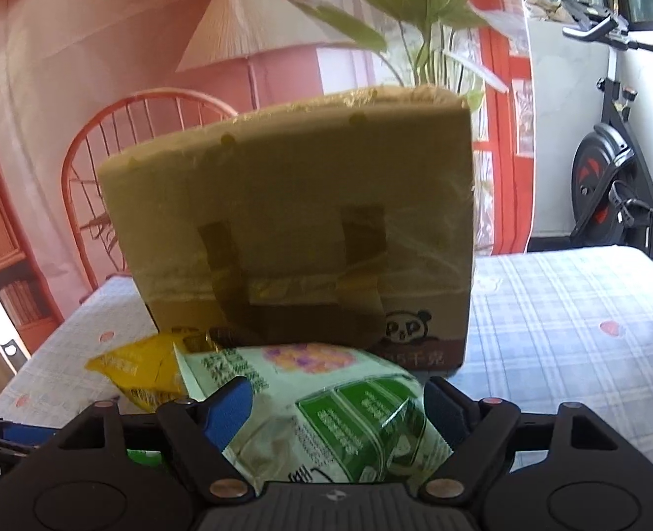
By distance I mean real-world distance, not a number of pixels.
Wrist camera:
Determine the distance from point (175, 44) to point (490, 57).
about 20.4 inches
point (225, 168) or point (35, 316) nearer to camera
point (225, 168)
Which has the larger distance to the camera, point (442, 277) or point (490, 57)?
point (490, 57)
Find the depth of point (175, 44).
about 18.5 inches
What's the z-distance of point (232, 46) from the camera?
about 19.1 inches
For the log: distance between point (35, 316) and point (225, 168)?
about 29.2 inches
